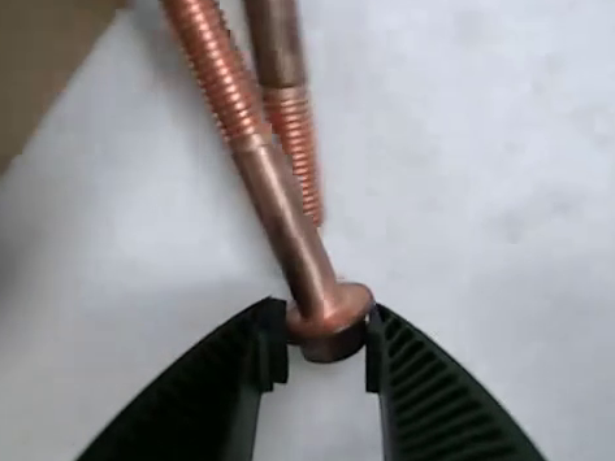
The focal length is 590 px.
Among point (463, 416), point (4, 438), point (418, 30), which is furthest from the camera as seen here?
point (4, 438)

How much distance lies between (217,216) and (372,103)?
0.04m

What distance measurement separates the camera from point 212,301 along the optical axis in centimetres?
13.5

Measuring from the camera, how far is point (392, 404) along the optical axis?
0.324ft

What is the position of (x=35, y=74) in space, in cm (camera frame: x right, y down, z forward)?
(-4.9, -2.8, 11.1)

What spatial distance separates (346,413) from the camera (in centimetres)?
14.0

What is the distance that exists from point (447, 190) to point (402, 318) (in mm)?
29

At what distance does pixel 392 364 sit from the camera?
4.30 inches

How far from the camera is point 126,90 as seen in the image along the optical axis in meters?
0.12

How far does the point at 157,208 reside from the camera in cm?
13.0

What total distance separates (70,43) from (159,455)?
7.5 cm

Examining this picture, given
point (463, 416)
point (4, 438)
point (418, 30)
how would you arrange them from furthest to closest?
point (4, 438)
point (418, 30)
point (463, 416)

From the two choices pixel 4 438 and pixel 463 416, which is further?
pixel 4 438

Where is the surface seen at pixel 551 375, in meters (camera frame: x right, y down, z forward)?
(0.057, 0.034, 0.133)

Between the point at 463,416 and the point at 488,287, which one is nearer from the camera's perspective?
the point at 463,416

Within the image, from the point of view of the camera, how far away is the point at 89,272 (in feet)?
0.44

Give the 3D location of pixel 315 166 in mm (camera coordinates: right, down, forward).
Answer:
(2, -13, 121)

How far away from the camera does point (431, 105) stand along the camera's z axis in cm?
11.8

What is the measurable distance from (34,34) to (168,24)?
0.087ft

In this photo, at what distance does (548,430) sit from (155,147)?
4.37 inches

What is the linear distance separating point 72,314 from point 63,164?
3.5 centimetres

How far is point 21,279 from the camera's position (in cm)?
13.8
